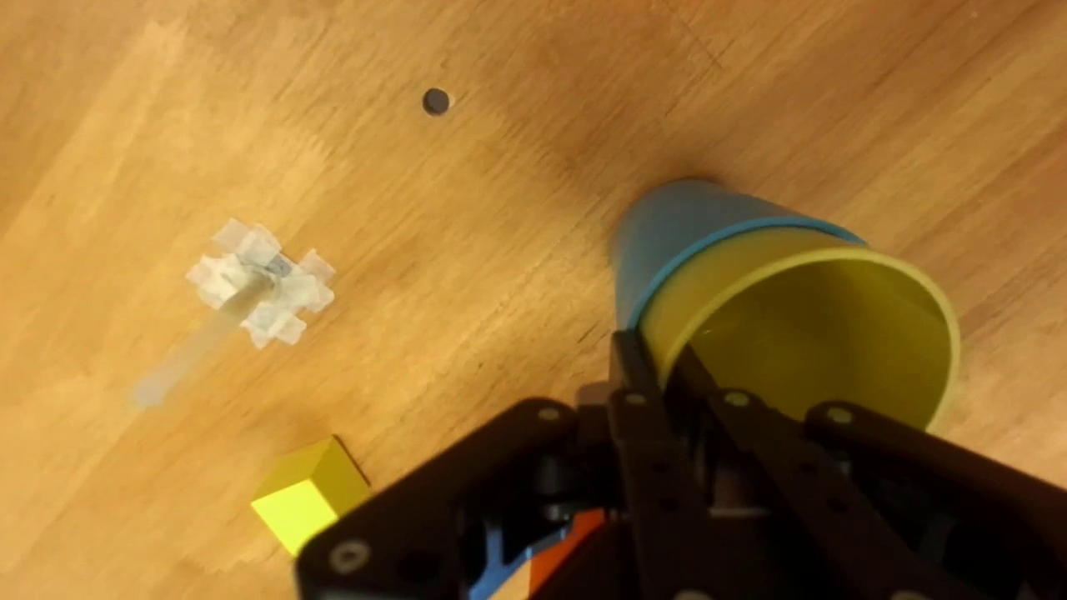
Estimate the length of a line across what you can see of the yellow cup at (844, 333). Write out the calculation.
Physical size ~ 7.5 cm
Opposite edges: (658, 289), (958, 360)
Apparent size = sqrt((958 - 658)**2 + (360 - 289)**2) = 308 px
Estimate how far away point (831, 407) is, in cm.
12.4
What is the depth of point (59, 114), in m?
0.211
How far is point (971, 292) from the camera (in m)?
0.268
